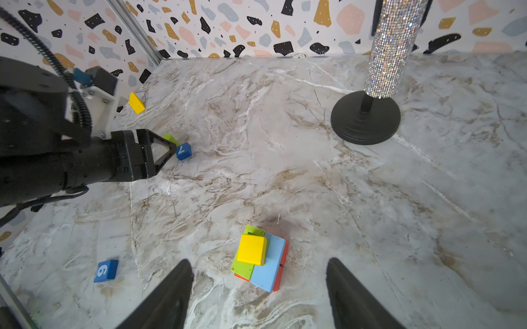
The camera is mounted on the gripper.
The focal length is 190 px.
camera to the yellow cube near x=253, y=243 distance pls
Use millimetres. Around 223 mm.
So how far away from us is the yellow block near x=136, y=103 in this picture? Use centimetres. 56.7 cm from the camera.
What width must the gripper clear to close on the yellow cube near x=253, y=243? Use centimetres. Something like 3.3 cm.
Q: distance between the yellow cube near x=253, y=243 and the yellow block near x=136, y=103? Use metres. I get 0.569 m.
